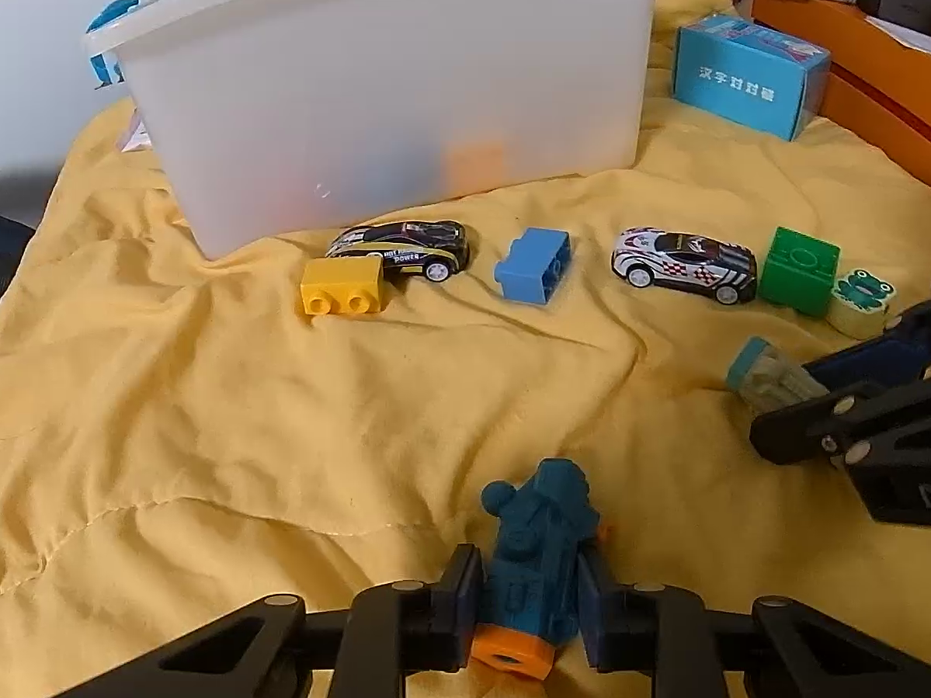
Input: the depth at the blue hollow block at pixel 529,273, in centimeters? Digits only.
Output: 22.3
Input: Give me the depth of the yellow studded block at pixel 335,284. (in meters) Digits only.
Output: 0.211
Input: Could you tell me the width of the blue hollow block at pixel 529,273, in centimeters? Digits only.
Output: 2.4
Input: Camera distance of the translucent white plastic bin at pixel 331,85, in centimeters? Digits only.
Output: 20.4
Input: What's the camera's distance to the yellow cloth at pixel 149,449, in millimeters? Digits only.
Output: 182
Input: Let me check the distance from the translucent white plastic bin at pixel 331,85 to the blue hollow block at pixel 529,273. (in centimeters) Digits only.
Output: 12.0
